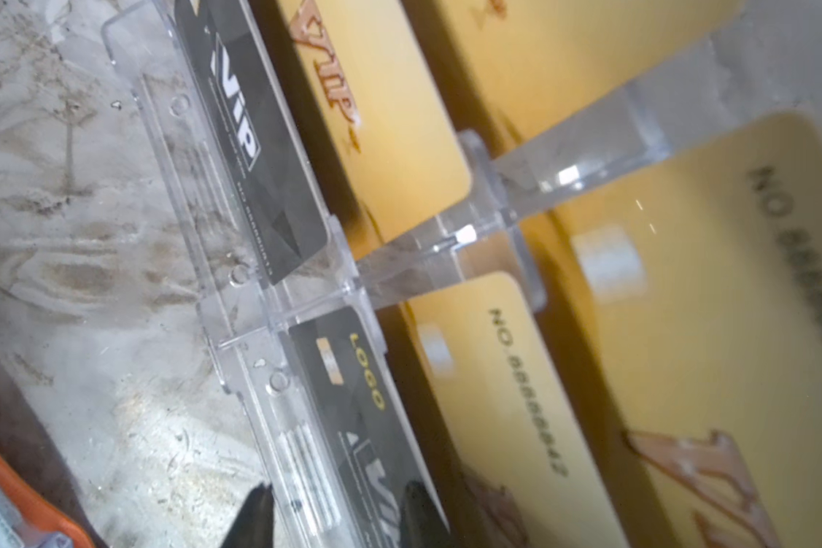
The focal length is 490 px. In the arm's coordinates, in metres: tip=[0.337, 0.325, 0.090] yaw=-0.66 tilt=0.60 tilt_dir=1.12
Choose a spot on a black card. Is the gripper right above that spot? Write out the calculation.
Black card: pixel (359, 428)
Going straight down, the gripper lands at: (349, 466)
Error right in the image ≈ 0.004 m
Error up in the image ≈ 0.011 m
Image right, in the arm's axes = (cos(yaw), sin(yaw)) = (cos(-0.66), sin(-0.66)) = (0.790, -0.613)
Image up, in the arm's axes = (-sin(yaw), cos(yaw)) = (0.613, 0.790)
Move = error right * image right + error up * image up = 0.004 * (0.790, -0.613) + 0.011 * (0.613, 0.790) = (0.010, 0.006) m
New position = tip + move = (0.337, 0.325) + (0.010, 0.006) = (0.347, 0.331) m
Distance to move = sqrt(0.010^2 + 0.006^2) = 0.012 m
Lined up (within 0.02 m)? 0.012 < 0.02, so yes
